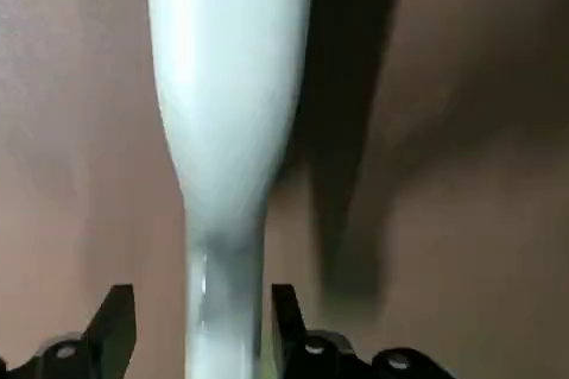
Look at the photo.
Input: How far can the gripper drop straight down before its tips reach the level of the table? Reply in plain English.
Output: The fingertips are 2.0 inches off the table.
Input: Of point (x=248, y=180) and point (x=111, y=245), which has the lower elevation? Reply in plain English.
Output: Of point (x=248, y=180) and point (x=111, y=245), point (x=111, y=245) is lower.
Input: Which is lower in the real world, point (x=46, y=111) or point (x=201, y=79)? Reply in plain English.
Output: Of point (x=46, y=111) and point (x=201, y=79), point (x=46, y=111) is lower.
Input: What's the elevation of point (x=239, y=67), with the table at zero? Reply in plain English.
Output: Measured up from the table, point (x=239, y=67) is at 2.4 inches.
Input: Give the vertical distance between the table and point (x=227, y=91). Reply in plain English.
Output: Point (x=227, y=91) is 2.5 inches above the table.
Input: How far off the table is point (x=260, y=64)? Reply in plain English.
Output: Measured up from the table, point (x=260, y=64) is at 2.4 inches.
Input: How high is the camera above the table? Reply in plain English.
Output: The camera is 6.4 inches above the table.
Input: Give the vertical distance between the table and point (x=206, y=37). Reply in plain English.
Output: Relative to the table, the height of point (x=206, y=37) is 2.4 inches.
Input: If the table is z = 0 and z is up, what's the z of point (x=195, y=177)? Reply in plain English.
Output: Relative to the table, the height of point (x=195, y=177) is 2.4 inches.
